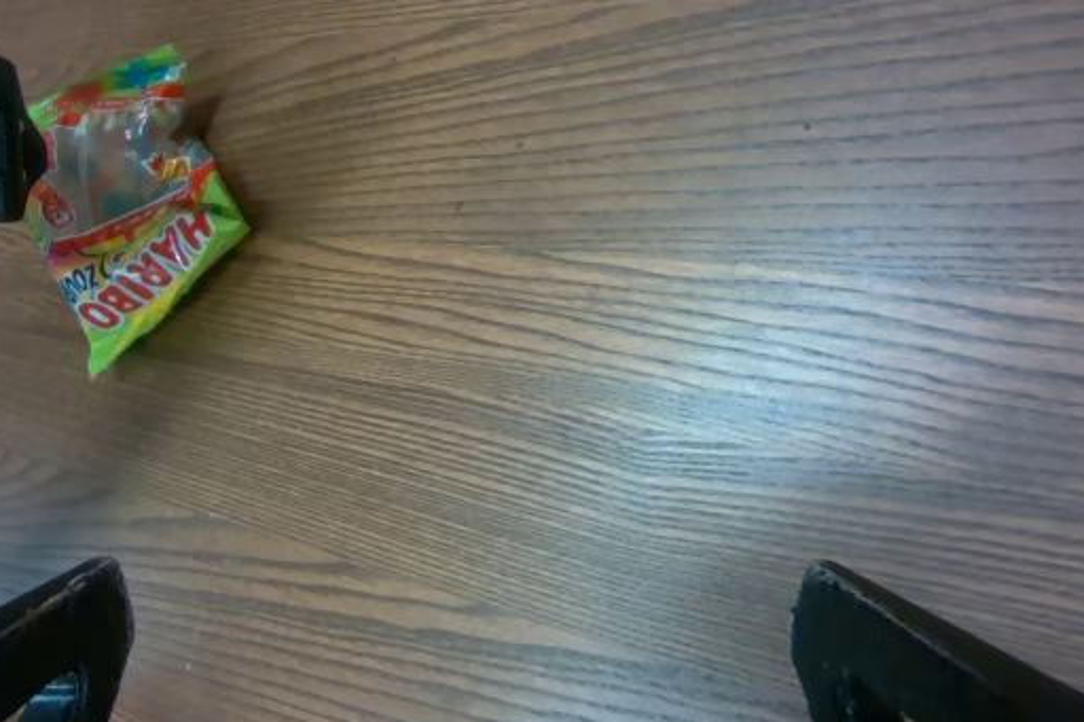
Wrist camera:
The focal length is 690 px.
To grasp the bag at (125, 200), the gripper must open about 10.8 centimetres.
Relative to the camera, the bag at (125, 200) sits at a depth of 39.5 centimetres.
